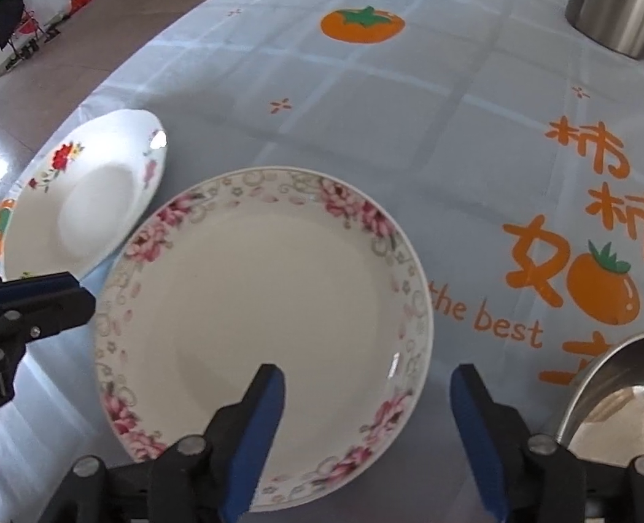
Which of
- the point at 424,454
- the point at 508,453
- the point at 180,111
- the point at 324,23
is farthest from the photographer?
the point at 324,23

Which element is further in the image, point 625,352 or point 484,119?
point 484,119

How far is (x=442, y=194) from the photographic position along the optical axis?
0.760 feet

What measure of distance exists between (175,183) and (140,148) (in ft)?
0.166

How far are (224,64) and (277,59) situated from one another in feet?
0.190

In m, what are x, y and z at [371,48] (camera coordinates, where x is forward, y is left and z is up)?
(0.322, -0.043, 0.208)

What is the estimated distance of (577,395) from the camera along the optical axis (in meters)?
0.112

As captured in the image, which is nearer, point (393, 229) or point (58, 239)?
point (393, 229)

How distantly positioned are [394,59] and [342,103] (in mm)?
81

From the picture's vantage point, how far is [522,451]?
6.7 centimetres

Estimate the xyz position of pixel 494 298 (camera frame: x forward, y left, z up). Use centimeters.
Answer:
(19.6, -9.7, -2.0)

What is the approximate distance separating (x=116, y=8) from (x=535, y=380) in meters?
4.525

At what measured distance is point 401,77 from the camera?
0.966 ft

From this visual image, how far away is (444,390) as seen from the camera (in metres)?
0.177

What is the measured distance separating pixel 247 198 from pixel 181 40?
13.10 inches

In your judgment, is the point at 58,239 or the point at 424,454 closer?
the point at 424,454

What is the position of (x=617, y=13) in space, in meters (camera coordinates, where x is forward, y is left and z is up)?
(0.273, -0.344, 0.314)

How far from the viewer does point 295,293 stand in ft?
0.661

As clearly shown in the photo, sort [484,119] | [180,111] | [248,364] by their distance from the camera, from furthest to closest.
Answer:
1. [180,111]
2. [484,119]
3. [248,364]

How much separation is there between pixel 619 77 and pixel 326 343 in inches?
16.57

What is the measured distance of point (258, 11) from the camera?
1.312ft

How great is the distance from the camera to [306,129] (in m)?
0.275

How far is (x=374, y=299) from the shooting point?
187 millimetres
